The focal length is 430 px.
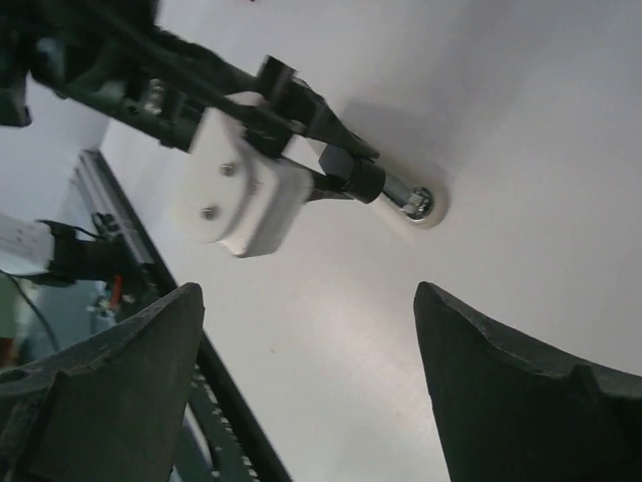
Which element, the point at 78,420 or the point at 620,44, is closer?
the point at 78,420

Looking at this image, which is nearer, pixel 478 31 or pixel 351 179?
pixel 351 179

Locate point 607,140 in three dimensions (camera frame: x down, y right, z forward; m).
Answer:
(-0.064, 0.182, 0.274)

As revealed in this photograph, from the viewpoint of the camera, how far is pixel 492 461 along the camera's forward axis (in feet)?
0.285

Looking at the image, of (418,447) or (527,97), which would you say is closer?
(527,97)

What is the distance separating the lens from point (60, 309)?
0.833 metres

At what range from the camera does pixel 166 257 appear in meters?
0.606

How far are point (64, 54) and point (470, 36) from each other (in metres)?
0.288

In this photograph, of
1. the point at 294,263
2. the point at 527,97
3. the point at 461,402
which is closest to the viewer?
the point at 461,402

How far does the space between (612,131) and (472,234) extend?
0.108m

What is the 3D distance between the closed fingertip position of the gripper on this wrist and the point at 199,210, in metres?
0.056

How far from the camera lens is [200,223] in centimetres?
16.8

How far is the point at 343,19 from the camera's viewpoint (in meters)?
0.432

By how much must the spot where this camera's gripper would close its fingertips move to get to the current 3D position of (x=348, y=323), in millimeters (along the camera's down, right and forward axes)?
(57, 29, 239)

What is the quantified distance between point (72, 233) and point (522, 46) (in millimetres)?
601

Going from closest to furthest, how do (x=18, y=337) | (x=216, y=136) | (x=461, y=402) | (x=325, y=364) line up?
(x=461, y=402) < (x=216, y=136) < (x=325, y=364) < (x=18, y=337)

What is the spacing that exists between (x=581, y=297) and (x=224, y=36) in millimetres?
520

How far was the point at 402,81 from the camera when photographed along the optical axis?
0.379 meters

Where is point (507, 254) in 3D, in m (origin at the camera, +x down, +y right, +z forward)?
(0.010, 0.131, 0.306)

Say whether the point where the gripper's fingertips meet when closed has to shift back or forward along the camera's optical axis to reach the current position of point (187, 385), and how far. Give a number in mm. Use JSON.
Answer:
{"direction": "back", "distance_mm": 22}

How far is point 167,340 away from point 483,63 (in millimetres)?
321

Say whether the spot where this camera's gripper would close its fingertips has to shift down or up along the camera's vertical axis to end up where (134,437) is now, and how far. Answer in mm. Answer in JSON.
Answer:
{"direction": "down", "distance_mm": 24}

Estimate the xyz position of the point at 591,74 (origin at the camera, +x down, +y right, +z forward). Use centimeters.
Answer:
(-10.9, 17.7, 28.3)

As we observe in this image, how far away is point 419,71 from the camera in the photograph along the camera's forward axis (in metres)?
0.369

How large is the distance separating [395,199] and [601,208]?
14.1 centimetres

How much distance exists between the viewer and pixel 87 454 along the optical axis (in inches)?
2.76

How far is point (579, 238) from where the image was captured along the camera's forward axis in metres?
0.278
